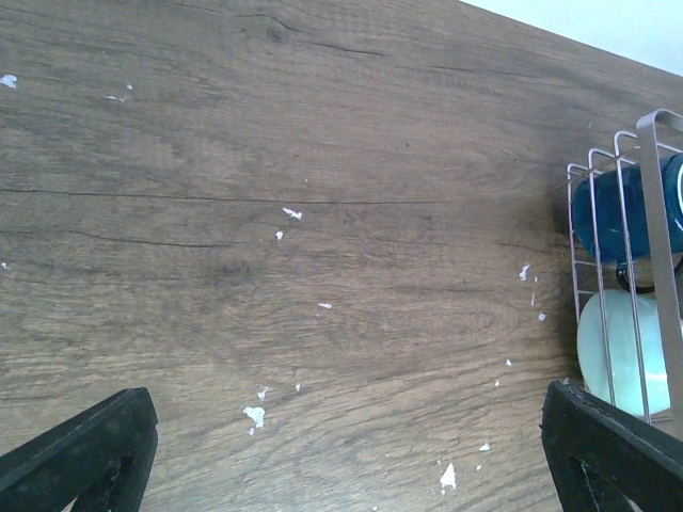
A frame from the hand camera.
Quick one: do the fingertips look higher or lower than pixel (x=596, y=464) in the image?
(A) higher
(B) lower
(A)
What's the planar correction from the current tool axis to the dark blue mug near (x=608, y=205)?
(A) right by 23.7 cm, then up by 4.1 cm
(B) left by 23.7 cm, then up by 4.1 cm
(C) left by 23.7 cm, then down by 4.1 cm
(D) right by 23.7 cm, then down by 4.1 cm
(D)
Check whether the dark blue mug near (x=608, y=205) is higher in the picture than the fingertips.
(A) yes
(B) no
(A)
